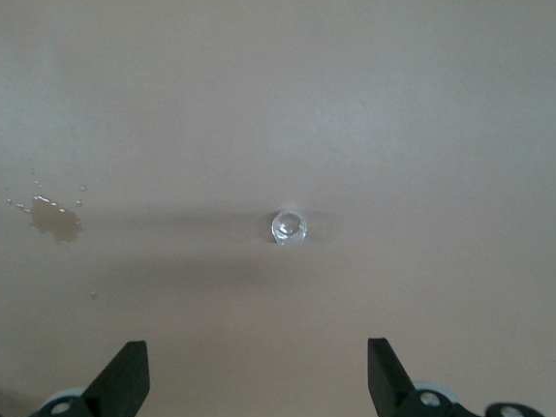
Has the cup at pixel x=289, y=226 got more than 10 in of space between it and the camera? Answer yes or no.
Yes
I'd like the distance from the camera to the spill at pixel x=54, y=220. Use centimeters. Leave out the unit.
61.0
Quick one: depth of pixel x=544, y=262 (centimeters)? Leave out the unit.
60.2
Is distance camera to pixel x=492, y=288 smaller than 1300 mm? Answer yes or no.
Yes
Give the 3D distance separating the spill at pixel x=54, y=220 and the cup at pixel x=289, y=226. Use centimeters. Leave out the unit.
38.1
